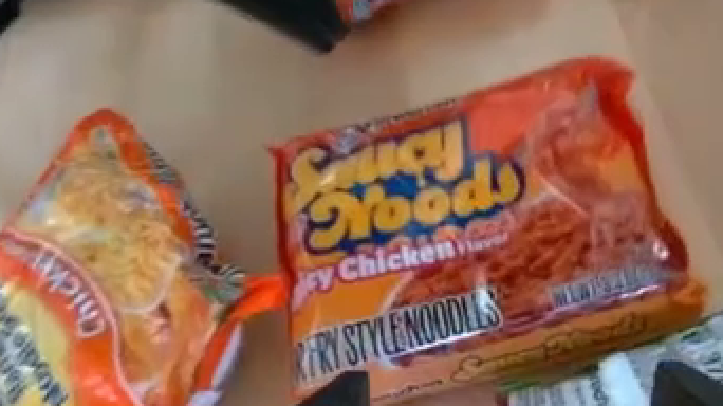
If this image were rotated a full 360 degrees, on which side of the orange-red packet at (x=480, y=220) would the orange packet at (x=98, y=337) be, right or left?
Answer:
left
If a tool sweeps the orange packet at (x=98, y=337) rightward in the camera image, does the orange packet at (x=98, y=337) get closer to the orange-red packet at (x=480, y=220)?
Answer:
yes
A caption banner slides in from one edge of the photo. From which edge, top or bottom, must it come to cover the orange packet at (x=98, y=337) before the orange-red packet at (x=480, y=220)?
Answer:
bottom
